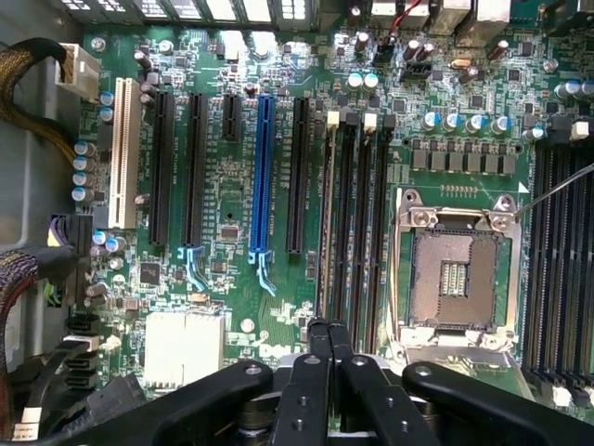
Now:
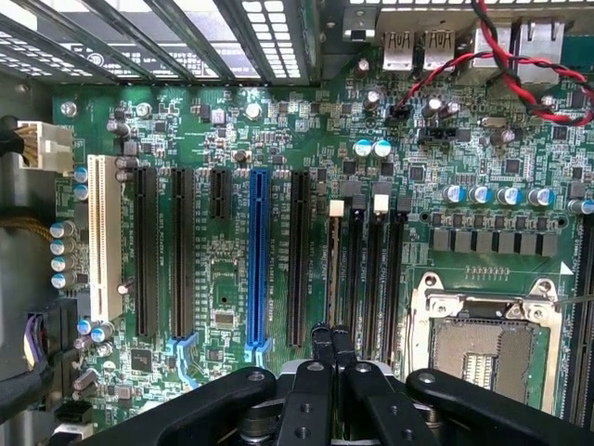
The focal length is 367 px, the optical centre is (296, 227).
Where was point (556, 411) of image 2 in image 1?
[519, 313]
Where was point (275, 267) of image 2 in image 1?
[277, 185]
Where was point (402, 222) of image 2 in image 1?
[387, 141]
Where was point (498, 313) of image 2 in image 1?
[469, 226]
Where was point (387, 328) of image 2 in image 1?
[374, 239]
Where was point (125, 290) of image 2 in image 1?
[142, 200]
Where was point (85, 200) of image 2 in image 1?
[109, 121]
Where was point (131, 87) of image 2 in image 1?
[156, 28]
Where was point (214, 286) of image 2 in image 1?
[222, 203]
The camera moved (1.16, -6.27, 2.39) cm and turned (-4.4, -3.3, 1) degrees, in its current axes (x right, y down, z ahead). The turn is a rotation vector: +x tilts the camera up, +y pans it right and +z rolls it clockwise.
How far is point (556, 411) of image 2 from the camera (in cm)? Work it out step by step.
Match in image 1: (519, 313)
Lens distortion: small
Corrected for the turn = (519, 313) rotated by (4.4, 3.3, -1) degrees = (547, 282)
Shift in y = 282 − 411 = -129 px
Pixels from centre = 282 − 227 = 55 px
Depth = (focal length × move down − pixels from centre × move ahead) / shift = (367 × (-6.27) − 55 × 2.39) / (-129) = (-2301.09 − 131.45) / (-129) = -2432.54 / (-129) = 18.9 cm
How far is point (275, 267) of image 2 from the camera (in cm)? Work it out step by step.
Match in image 1: (277, 185)
Lens distortion: small
Corrected for the turn = (277, 185) rotated by (4.4, 3.3, -1) degrees = (297, 156)
Shift in y = 156 − 267 = -111 px
Pixels from centre = 156 − 227 = -71 px
Depth = (focal length × move down − pixels from centre × move ahead) / shift = (367 × (-6.27) − (-71) × 2.39) / (-111) = (-2301.09 − (-169.69)) / (-111) = -2131.4 / (-111) = 19.2 cm
